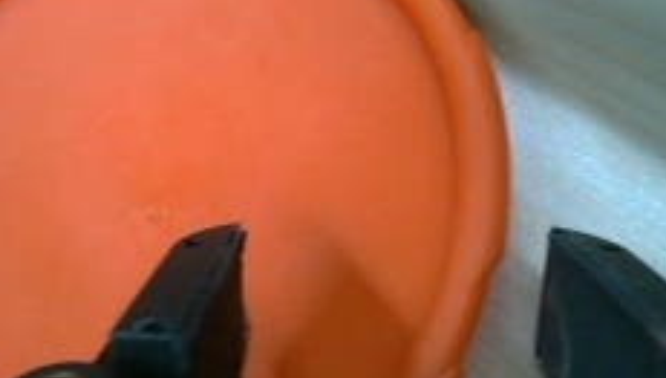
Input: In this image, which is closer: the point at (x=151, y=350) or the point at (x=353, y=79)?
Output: The point at (x=151, y=350)
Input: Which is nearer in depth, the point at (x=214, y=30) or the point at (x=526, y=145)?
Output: The point at (x=526, y=145)
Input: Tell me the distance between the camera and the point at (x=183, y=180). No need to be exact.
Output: 14 centimetres
